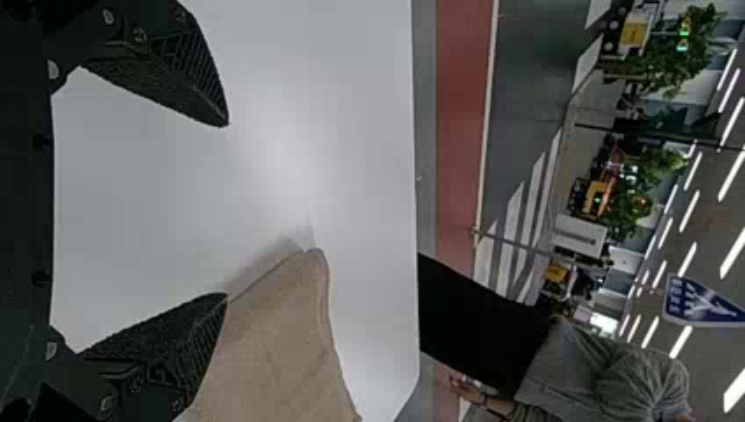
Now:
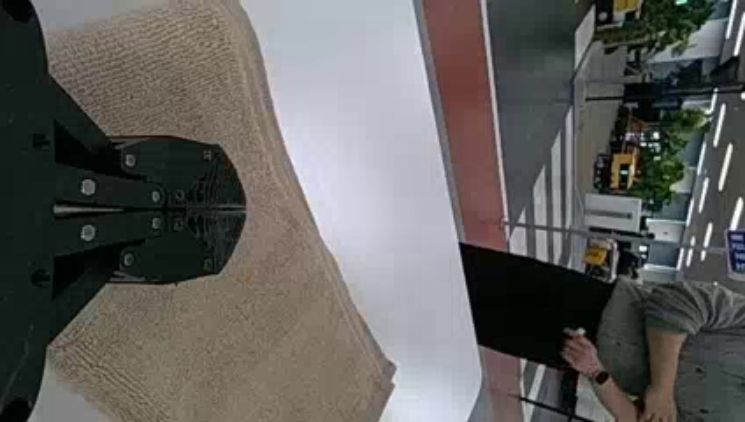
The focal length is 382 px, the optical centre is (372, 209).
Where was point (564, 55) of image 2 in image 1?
[564, 77]
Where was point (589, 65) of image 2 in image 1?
[585, 92]
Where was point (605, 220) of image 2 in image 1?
[570, 242]
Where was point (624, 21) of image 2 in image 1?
[627, 56]
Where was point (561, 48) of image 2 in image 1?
[562, 70]
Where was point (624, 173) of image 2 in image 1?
[597, 200]
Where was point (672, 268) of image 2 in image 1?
[623, 295]
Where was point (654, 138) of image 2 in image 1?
[632, 171]
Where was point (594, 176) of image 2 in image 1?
[569, 198]
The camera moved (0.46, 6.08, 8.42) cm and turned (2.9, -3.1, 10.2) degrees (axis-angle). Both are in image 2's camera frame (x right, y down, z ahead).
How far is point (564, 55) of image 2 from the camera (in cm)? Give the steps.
Match in image 1: (564, 77)
Lens distortion: small
With the camera's turn undone = (564, 77) rotated by (-2.9, 3.1, -10.2) degrees = (561, 61)
Parallax in y = 61 − 55 = 6 px, too small to triangulate
Depth by eye ≈ 507.9 cm
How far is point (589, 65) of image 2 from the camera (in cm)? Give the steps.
Match in image 1: (585, 92)
Lens distortion: small
With the camera's turn undone = (585, 92) rotated by (-2.9, 3.1, -10.2) degrees = (586, 72)
Parallax in y = 72 − 65 = 7 px, too small to triangulate
Depth by eye ≈ 638.4 cm
